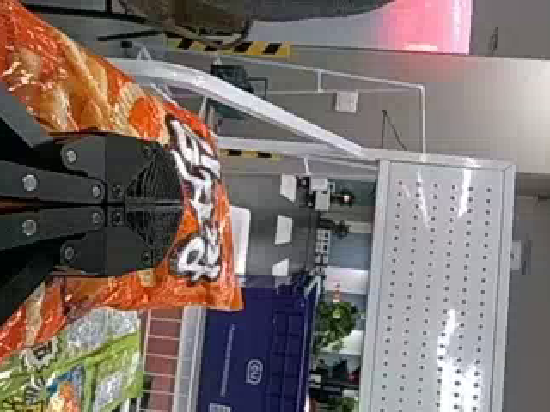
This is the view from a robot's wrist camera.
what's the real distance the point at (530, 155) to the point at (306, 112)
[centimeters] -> Roughly 129.1cm
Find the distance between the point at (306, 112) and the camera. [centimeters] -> Roughly 221.1cm
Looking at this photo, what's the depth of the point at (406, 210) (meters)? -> Roughly 0.523m
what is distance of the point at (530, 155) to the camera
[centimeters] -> Roughly 195.0cm
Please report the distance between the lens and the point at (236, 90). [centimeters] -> Roughly 36.2cm
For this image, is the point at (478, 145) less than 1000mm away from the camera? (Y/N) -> N
